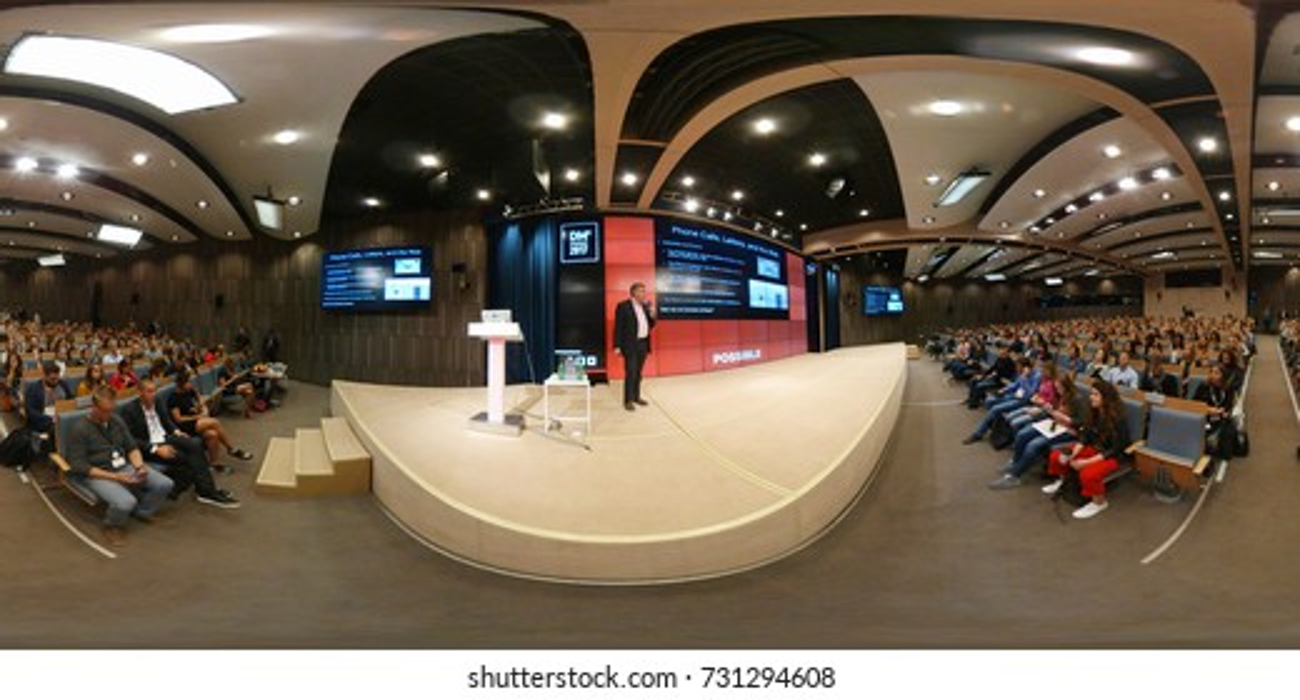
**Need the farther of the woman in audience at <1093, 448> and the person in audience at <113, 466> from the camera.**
The woman in audience.

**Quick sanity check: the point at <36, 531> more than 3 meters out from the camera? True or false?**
True.

